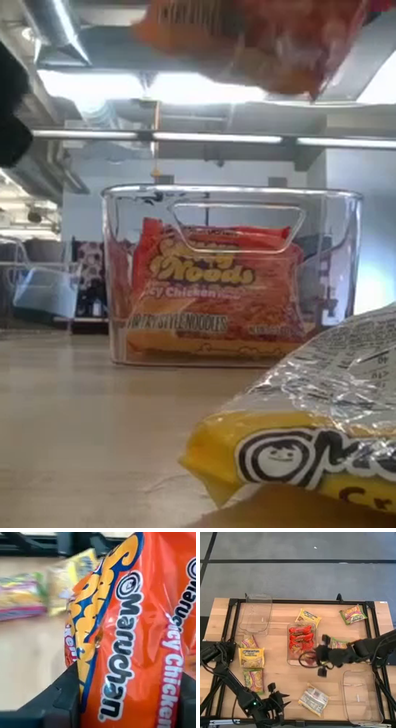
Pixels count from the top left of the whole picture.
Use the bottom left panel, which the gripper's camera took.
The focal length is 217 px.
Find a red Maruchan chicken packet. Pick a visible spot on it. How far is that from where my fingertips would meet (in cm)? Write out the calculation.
Where the fingertips would meet: pixel (111, 668), depth ≈ 10.9 cm
Red Maruchan chicken packet: pixel (142, 639), depth ≈ 7.1 cm
Ahead = object depth - fingertip depth = 7.1 - 10.9 = -3.8 cm
Right of the fingertips ≈ 0.7 cm
Down from the fingertips ≈ -1.6 cm
Straight-line distance = √(ahead² + right² + down²) = √((-3.8)² + 0.7² + (-1.6)²) = 4.2 cm
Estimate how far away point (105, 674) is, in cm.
7.2
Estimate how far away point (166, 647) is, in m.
0.070
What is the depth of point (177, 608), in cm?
7.9
